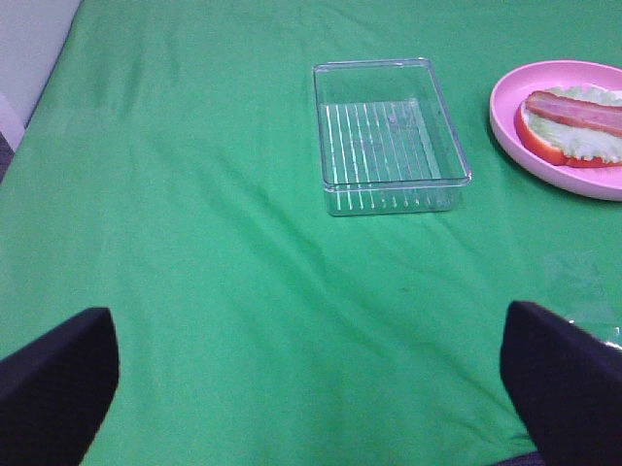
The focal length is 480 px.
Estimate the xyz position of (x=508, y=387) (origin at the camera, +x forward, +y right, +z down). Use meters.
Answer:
(0.119, 0.049, 0.043)

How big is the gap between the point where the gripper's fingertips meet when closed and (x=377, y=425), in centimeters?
25.5

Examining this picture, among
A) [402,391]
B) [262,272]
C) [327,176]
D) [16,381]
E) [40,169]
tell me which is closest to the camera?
[16,381]

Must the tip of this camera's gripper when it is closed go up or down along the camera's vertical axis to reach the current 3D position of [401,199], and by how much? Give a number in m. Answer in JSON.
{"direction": "up", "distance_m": 0.043}

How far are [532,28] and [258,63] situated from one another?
0.383 m

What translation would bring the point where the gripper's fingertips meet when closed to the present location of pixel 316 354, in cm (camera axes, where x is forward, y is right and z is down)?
(25.3, 0.6, 8.0)

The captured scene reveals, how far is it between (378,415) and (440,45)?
49.6cm

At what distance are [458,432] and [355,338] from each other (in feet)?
0.317

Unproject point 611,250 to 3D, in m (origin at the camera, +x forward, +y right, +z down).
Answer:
(0.433, 0.271, 0.035)

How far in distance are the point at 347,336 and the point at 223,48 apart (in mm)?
442

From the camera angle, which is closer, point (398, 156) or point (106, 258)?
point (106, 258)

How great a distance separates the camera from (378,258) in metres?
0.430

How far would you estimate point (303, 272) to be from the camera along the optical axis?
1.380ft

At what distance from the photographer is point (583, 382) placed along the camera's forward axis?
0.090 metres

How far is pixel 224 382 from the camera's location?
36.1 cm

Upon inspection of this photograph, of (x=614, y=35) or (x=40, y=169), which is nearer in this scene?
(x=40, y=169)

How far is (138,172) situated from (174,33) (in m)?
0.270

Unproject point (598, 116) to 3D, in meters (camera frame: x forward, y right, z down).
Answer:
(0.502, 0.299, -0.099)

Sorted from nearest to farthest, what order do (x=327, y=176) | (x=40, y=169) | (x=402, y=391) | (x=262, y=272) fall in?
(x=402, y=391) → (x=262, y=272) → (x=327, y=176) → (x=40, y=169)

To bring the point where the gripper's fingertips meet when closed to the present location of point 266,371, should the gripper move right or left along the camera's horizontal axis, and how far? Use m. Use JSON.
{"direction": "left", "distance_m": 0.032}

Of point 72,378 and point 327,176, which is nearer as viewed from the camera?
point 72,378

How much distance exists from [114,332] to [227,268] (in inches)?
12.04

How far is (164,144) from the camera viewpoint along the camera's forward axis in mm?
530

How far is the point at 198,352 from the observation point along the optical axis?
37.6cm

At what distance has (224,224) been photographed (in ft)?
1.497

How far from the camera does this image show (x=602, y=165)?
1.579ft

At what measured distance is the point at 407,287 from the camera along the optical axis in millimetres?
411
